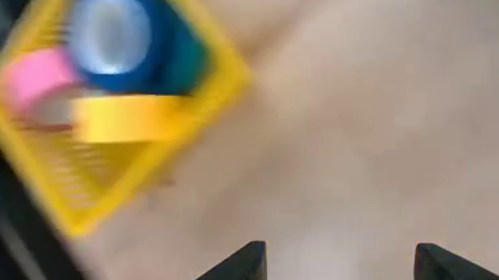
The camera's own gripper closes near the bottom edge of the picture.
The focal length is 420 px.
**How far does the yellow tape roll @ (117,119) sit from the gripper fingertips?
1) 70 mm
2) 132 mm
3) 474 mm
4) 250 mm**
2

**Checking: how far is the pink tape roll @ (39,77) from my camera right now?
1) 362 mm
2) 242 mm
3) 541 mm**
2

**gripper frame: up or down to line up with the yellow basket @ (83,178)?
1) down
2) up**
1

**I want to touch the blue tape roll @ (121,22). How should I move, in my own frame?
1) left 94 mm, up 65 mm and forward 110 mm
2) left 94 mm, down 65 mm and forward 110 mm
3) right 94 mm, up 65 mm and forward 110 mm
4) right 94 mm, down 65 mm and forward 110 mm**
1

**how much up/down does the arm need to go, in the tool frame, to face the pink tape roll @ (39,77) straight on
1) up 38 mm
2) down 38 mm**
1

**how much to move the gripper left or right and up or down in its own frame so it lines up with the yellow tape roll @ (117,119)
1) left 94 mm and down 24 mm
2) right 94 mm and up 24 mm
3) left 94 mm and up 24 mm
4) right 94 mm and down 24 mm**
3

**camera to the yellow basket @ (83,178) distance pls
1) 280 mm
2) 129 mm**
1

